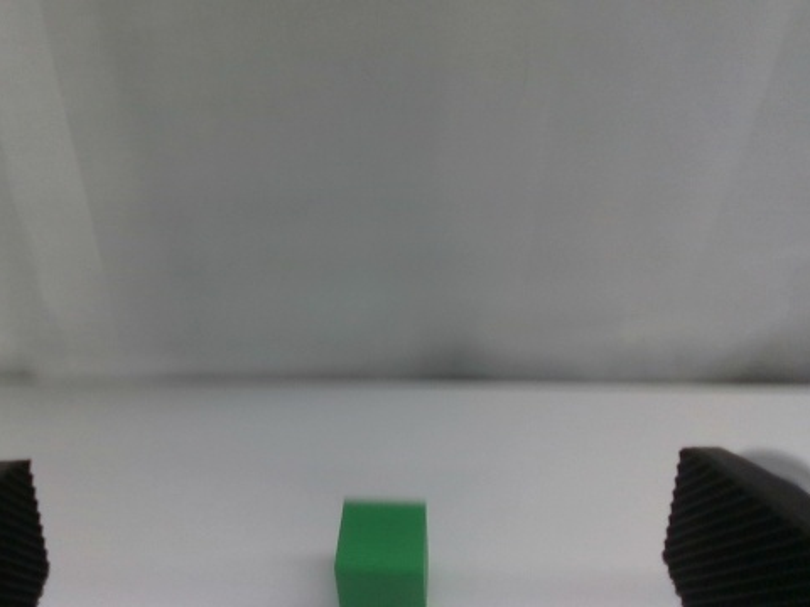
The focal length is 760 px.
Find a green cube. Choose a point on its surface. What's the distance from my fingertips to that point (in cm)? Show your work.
Where the fingertips would meet: at (369, 513), depth ≈ 11.9 cm
Green cube: at (383, 548), depth ≈ 42.9 cm
Forward = object depth − fingertip depth = 42.9 − 11.9 = 31.0 cm
Right of the fingertips ≈ 2.7 cm
Down from the fingertips ≈ 10.4 cm
Straight-line distance = √(forward² + right² + down²) = √(31.0² + 2.7² + 10.4²) = 32.8 cm
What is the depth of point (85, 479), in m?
0.58
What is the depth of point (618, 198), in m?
0.55
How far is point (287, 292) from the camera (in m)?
0.61
